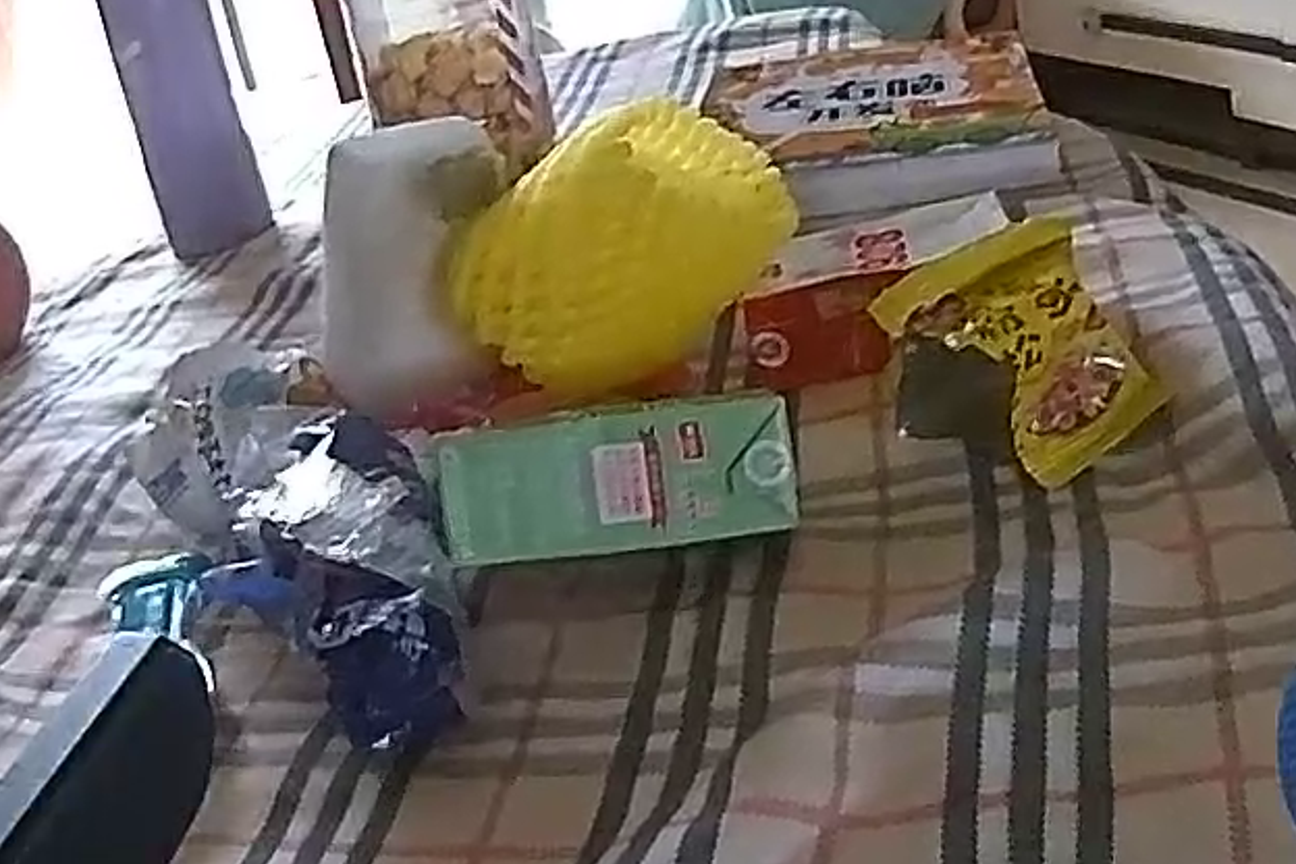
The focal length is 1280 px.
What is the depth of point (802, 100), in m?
0.59
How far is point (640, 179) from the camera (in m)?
0.33
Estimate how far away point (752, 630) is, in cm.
28.9
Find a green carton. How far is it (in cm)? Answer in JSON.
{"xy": [692, 466], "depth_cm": 30.5}
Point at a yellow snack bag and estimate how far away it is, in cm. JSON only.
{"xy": [1004, 298], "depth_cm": 32.4}
